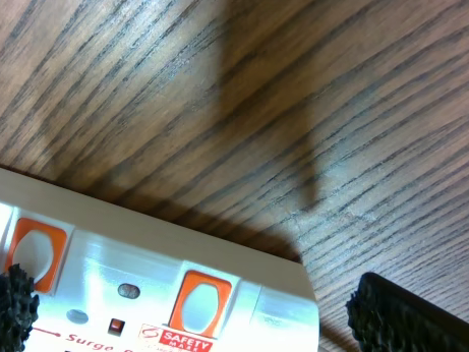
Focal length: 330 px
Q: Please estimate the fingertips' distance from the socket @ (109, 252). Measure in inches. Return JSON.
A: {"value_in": 1.2}
